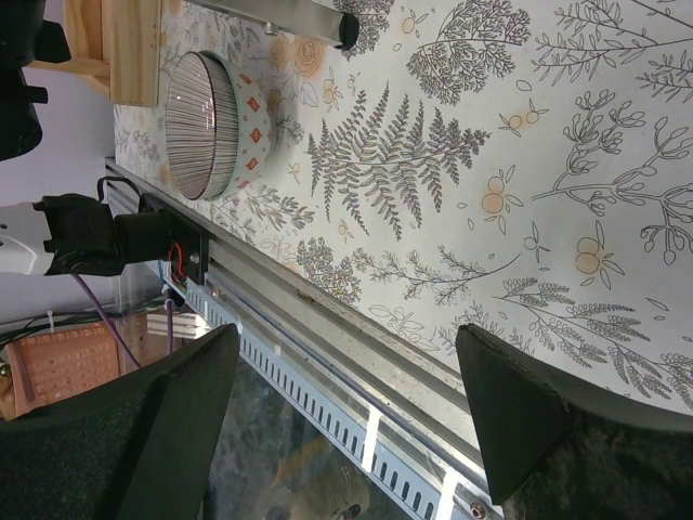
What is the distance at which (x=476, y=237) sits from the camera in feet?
0.804

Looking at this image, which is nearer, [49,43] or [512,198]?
[512,198]

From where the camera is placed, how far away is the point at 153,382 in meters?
0.083

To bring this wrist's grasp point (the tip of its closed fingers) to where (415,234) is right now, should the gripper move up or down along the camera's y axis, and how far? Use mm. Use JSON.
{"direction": "up", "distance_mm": 39}

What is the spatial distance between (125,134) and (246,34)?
383mm

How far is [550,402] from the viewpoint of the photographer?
0.071 m

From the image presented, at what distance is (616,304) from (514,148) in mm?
92

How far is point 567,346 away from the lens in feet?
0.710

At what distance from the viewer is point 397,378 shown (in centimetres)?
30.8

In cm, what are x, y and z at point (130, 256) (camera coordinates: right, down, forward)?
(-26.6, -1.1, 51.1)

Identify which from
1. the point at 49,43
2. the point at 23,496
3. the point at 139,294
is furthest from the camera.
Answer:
the point at 139,294

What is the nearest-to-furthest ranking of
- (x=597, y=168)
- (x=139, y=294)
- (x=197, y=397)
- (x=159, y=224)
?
1. (x=197, y=397)
2. (x=597, y=168)
3. (x=159, y=224)
4. (x=139, y=294)

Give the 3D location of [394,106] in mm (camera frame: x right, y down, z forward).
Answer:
(29, -103, 274)

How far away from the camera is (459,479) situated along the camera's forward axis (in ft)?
0.914

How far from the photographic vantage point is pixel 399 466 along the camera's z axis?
0.319 m

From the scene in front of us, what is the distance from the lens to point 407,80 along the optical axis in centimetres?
26.4

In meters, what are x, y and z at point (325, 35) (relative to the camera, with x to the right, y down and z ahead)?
(-0.016, -0.145, 0.265)

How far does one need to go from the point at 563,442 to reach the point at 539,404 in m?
0.010

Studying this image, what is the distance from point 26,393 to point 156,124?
1.900ft

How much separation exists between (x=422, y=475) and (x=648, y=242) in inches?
8.46

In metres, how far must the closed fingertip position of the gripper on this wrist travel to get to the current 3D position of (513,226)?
0.125

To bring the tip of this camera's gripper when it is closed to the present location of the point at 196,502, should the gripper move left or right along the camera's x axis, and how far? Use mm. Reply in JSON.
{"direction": "left", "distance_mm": 33}

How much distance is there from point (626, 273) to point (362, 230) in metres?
0.171

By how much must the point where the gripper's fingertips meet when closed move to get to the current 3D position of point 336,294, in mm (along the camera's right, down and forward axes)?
(-11, 5, 194)

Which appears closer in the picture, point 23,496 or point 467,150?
point 23,496

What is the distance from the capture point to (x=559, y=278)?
0.215 meters

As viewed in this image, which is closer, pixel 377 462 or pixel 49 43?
pixel 49 43
